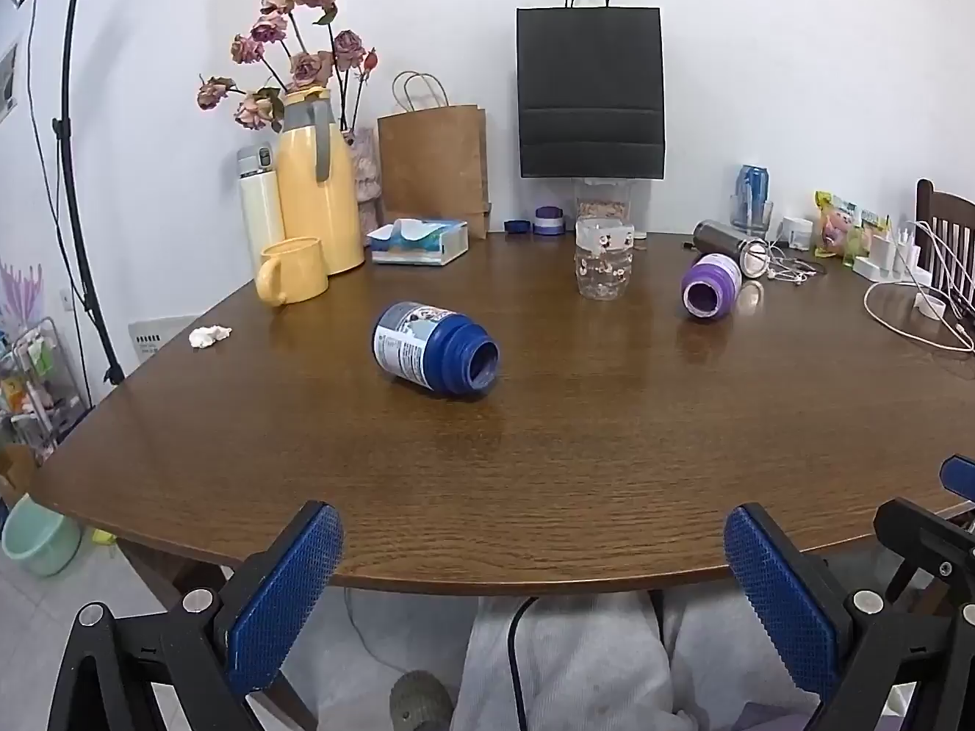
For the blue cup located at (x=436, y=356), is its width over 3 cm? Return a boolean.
true
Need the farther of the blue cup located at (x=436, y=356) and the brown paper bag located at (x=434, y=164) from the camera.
the brown paper bag
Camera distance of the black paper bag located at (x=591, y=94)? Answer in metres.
0.66 m
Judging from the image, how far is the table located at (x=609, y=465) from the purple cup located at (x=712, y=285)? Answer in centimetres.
26 cm
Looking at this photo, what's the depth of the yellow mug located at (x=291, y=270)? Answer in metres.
0.54 m
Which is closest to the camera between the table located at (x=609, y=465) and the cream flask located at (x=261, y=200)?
the table
